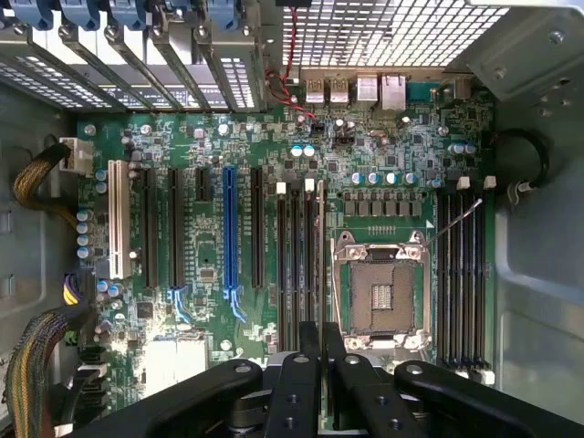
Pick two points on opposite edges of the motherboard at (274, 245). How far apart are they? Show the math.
Real size ≈ 31.9 cm
Endpoints: (80, 264), (493, 224)
Size in pixels = √((493 − 80)² + (264 − 224)²) = 415 px
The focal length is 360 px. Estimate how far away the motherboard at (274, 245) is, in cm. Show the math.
Depth = focal length × real size ÷ size in pixels = 360 × 31.9 ÷ 415 = 27.7 cm
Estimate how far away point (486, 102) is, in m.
0.28
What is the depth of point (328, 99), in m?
0.27
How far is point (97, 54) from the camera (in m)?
0.18
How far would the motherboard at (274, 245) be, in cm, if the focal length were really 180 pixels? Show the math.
Depth = focal length × real size ÷ size in pixels = 180 × 31.9 ÷ 415 = 13.8 cm
